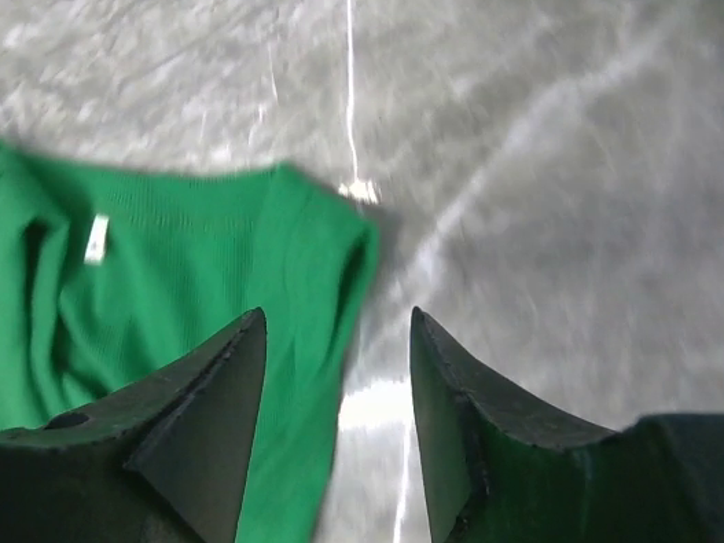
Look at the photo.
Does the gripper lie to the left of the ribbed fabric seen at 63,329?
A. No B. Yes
A

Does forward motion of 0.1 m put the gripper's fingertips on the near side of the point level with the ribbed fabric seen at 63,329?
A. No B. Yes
A

